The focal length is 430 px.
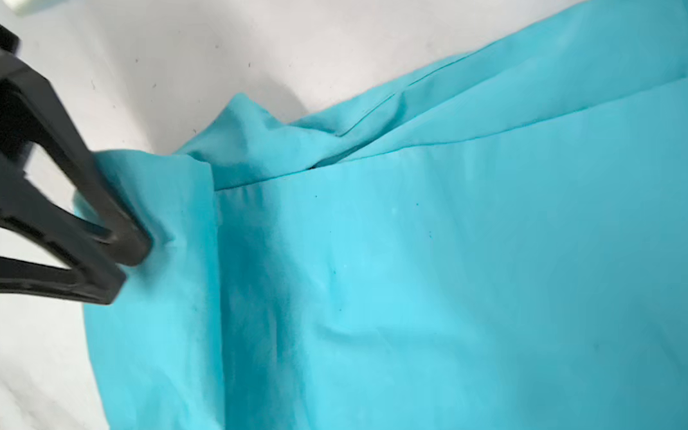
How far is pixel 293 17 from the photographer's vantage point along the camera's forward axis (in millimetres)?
279

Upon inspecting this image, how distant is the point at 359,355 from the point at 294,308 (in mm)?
40

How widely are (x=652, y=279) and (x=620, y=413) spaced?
0.184 feet

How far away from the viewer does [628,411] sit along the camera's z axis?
0.194m

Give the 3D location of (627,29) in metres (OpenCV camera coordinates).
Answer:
(0.134, -0.082, 0.214)

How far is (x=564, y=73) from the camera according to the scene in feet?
0.717

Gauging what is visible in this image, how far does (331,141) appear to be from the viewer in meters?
0.240

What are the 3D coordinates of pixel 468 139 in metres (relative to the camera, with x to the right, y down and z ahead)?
(0.062, -0.036, 0.224)

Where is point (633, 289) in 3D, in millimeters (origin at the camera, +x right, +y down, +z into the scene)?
(126, 31, 198)

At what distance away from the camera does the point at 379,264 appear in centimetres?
21.9

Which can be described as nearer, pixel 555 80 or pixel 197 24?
pixel 555 80

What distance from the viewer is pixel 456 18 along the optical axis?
26.1 centimetres

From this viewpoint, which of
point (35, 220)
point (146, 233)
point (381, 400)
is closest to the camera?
point (35, 220)

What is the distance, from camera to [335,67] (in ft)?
0.879

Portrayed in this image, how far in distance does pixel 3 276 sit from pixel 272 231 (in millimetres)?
122

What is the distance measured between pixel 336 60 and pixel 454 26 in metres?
0.072

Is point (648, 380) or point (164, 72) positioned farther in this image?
point (164, 72)

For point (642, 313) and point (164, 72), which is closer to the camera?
point (642, 313)

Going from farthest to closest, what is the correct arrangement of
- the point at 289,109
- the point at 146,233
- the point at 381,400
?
1. the point at 289,109
2. the point at 381,400
3. the point at 146,233

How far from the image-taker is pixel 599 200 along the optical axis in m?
0.204

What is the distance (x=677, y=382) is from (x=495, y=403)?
0.074 meters

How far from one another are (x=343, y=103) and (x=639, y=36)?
147mm

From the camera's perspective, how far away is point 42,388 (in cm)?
27.1
